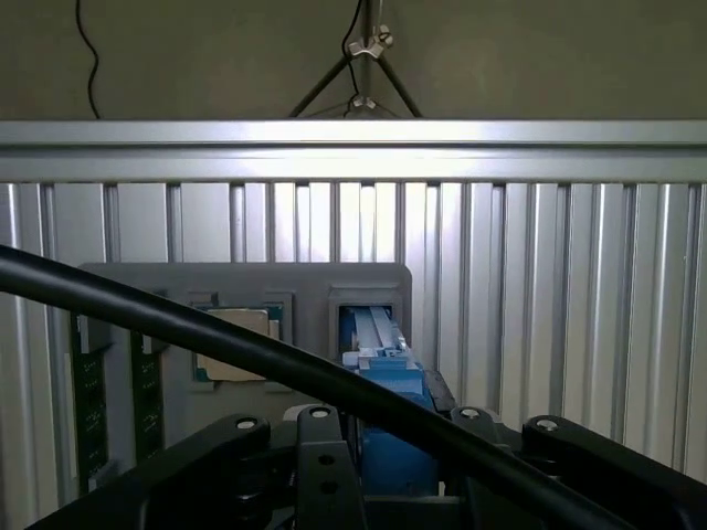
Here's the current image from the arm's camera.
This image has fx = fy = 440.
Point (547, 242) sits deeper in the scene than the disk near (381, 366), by 5.9 inches.
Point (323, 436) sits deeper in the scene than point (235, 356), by 0.9 inches.
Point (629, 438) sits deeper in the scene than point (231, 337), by 7.9 inches.
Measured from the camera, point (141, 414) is 9.8 inches away.
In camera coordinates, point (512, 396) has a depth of 10.8 inches.
